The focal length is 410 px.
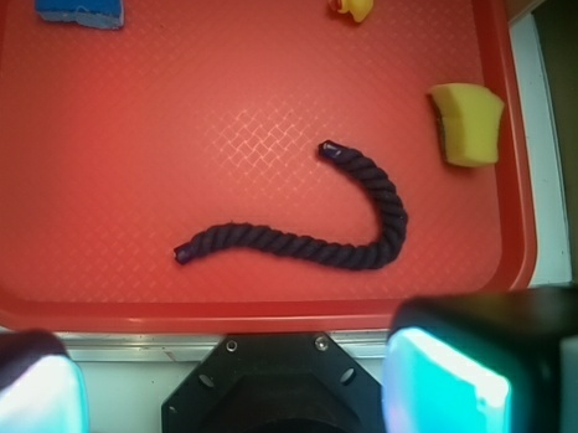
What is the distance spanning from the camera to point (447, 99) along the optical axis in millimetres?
302

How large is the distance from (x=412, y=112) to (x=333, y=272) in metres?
0.13

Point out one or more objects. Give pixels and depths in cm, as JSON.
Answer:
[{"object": "sponge", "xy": [465, 122], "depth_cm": 29.5}]

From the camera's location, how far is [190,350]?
0.28m

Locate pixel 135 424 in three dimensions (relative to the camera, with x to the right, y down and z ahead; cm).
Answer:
(-10.6, 14.7, 27.8)

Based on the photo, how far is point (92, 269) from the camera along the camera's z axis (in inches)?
10.92

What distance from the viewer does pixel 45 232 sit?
0.900 feet

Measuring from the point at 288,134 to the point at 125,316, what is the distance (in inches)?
6.76

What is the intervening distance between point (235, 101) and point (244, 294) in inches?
5.54

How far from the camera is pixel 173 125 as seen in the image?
0.951ft

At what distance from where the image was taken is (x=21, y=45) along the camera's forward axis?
278 mm

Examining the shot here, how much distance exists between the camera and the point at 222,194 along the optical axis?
0.958 feet

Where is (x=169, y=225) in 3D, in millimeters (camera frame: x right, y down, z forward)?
(-85, 7, 286)

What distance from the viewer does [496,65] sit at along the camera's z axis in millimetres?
317

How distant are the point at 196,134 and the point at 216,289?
4.44 inches
